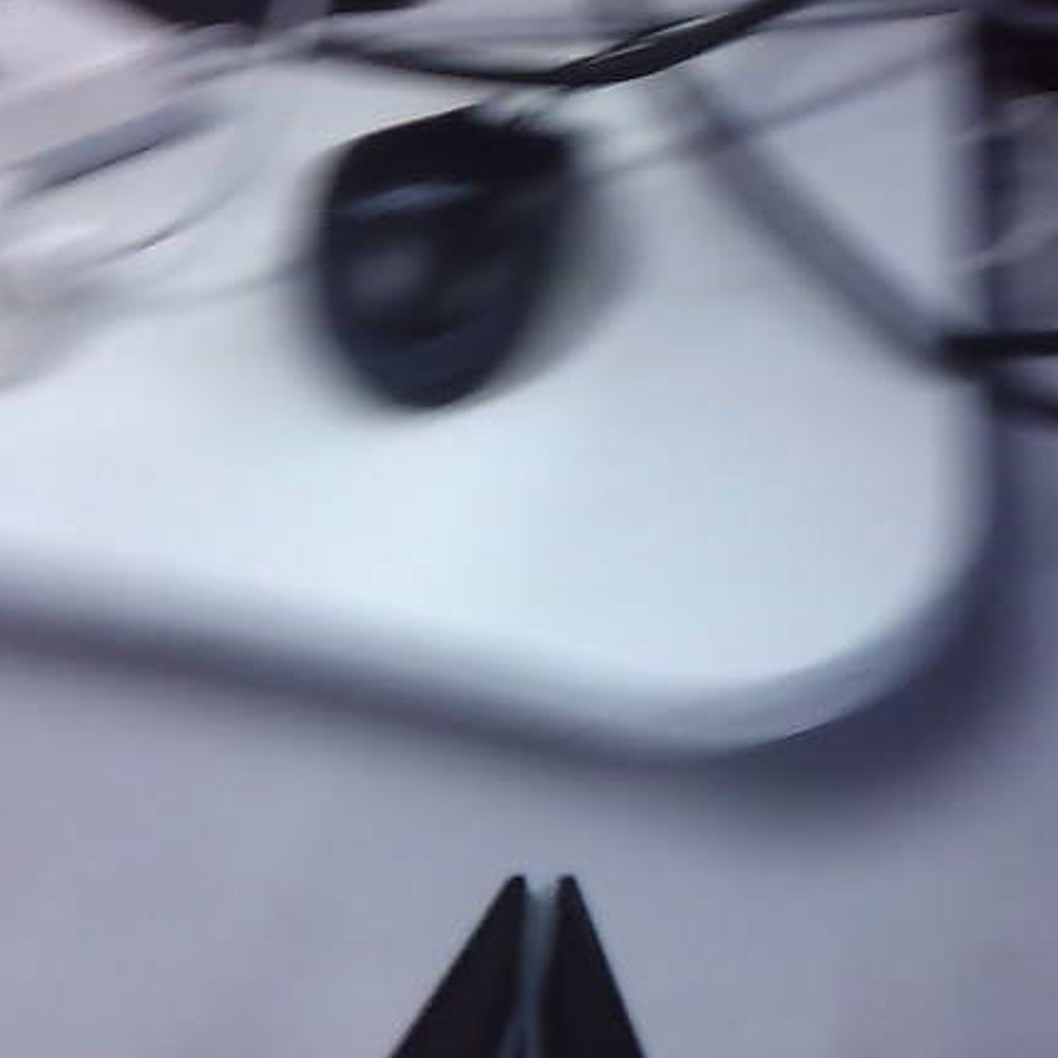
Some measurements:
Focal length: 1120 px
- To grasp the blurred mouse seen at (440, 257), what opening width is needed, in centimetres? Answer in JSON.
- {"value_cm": 5.2}
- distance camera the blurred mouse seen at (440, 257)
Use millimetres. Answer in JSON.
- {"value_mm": 234}
